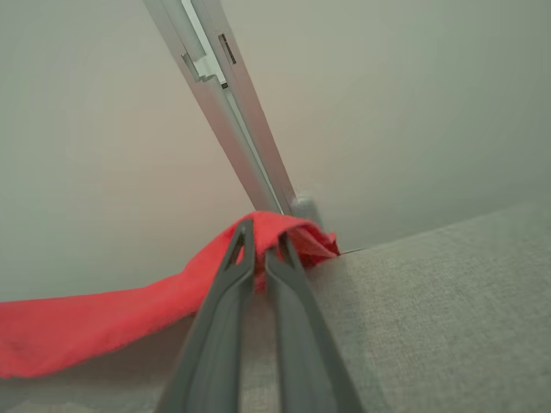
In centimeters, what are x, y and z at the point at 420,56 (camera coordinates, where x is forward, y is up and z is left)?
(34.9, 17.9, -17.3)

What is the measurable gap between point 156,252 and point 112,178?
16.5cm

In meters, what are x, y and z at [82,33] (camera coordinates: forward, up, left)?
(0.308, 0.205, 0.226)

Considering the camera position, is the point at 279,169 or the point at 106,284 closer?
the point at 279,169

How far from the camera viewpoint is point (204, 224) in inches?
19.12

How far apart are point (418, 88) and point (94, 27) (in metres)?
0.40

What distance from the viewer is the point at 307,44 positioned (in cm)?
33.7

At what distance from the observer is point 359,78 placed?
0.36 m

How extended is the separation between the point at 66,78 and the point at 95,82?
0.121ft

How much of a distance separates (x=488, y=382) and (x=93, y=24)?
45.9 cm

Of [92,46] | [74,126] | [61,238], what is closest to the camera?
[92,46]

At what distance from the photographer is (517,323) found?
0.15 meters

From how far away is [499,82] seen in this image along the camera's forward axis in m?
0.37

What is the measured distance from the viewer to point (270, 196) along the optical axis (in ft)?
1.52

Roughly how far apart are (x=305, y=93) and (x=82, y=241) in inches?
18.44

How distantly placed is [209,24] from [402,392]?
1.236ft

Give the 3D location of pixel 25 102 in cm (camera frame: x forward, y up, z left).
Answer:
(34.7, 14.2, 33.8)

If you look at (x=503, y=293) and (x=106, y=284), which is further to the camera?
(x=106, y=284)

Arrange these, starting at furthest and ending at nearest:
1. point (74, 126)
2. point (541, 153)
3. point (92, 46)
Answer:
point (541, 153), point (74, 126), point (92, 46)

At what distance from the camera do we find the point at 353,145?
0.42 metres

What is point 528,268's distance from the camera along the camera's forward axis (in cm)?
17.9

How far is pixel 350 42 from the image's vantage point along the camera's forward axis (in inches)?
13.30

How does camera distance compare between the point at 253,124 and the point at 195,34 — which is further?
the point at 253,124
